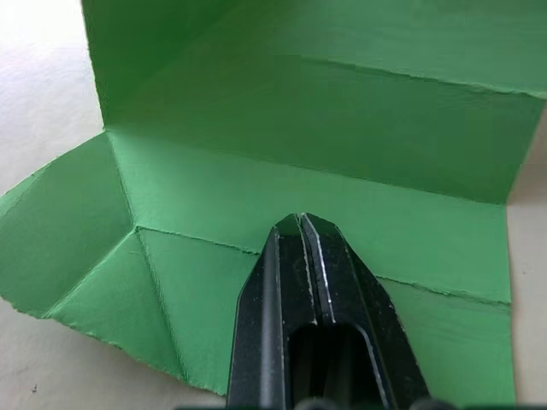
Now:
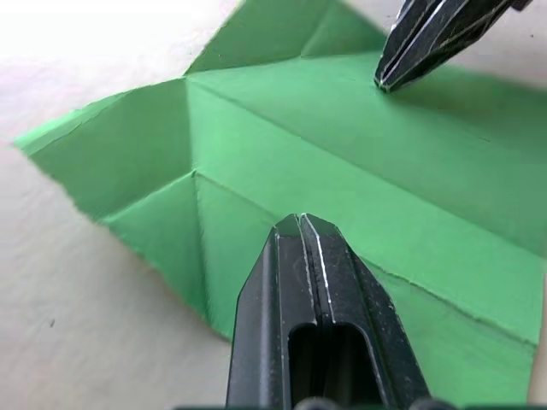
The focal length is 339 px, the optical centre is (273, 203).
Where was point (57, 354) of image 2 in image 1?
out of view
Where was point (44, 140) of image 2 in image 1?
out of view
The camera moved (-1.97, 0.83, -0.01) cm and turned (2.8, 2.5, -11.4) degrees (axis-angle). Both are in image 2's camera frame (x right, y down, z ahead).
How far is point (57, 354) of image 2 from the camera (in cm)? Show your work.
Match in image 1: out of view, so can't triangulate
Estimated depth ~ 8.0 cm
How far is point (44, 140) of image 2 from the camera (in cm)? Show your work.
Match in image 1: out of view, so can't triangulate
Estimated depth ~ 9.1 cm
